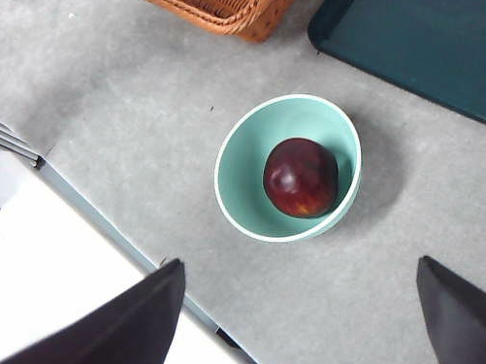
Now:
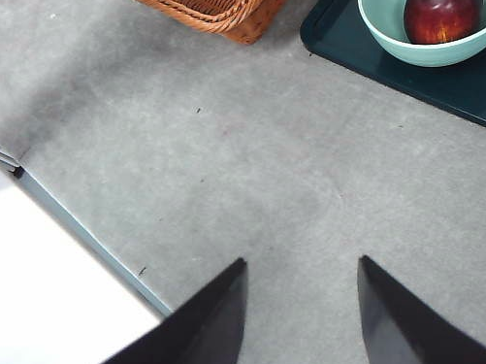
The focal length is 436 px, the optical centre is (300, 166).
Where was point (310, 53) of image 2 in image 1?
[318, 52]
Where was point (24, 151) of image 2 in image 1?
[50, 148]
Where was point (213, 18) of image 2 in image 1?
[224, 21]
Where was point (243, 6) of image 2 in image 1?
[252, 9]
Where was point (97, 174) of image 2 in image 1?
[118, 170]
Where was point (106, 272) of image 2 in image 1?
[129, 262]
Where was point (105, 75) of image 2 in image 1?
[123, 74]
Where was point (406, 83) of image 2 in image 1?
[410, 82]
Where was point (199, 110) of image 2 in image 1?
[212, 108]
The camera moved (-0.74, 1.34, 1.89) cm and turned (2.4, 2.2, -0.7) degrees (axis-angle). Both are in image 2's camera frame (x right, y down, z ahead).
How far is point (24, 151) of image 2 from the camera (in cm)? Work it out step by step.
Same point in image 1: (50, 148)
Lens distortion: small
Without the rotation = (50, 148) rotated by (-2.4, -2.2, 0.7) degrees = (28, 163)
Disparity in y = 163 − 151 = 12 px
Pixels from centre = 163 − 166 = -3 px
Depth = (focal length × move down − pixels from centre × move ahead) / disparity = (436 × 1.34 − (-3) × 1.89) / 12 = (584.24 − (-5.67)) / 12 = 589.91 / 12 = 49.2 cm
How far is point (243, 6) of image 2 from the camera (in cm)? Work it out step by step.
Same point in image 1: (252, 9)
Lens distortion: small
Without the rotation = (252, 9) rotated by (-2.4, -2.2, 0.7) degrees = (238, 28)
Disparity in y = 28 − 6 = 22 px
Pixels from centre = 28 − 166 = -138 px
Depth = (focal length × move down − pixels from centre × move ahead) / disparity = (436 × 1.34 − (-138) × 1.89) / 22 = (584.24 − (-260.82)) / 22 = 845.06 / 22 = 38.4 cm
